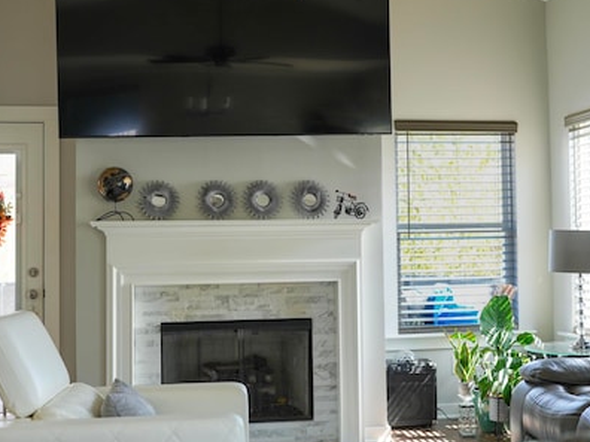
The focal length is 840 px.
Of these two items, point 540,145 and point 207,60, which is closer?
point 207,60

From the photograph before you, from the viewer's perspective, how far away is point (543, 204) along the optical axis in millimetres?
6002

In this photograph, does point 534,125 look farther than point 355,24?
Yes

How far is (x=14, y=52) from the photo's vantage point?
5634 mm

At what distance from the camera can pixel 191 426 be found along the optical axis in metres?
2.66

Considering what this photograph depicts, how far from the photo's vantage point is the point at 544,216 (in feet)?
19.7

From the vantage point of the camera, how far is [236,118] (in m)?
4.98

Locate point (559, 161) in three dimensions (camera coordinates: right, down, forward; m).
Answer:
(1.88, -0.42, 5.86)

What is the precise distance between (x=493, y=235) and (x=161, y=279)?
2.40 meters

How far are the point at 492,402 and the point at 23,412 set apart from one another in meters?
3.07

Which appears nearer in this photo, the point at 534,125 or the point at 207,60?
the point at 207,60

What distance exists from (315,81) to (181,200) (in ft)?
3.55

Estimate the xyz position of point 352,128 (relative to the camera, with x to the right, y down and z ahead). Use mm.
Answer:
(344, -554, 5023)

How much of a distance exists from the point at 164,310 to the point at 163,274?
0.26 meters

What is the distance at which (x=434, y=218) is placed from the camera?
5916 mm

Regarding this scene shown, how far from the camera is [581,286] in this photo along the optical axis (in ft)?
16.8

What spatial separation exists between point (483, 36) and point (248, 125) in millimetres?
2069

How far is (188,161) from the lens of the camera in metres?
5.16

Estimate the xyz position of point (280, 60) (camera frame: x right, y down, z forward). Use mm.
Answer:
(-83, -955, 4988)

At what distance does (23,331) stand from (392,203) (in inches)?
125

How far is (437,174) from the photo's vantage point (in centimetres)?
593
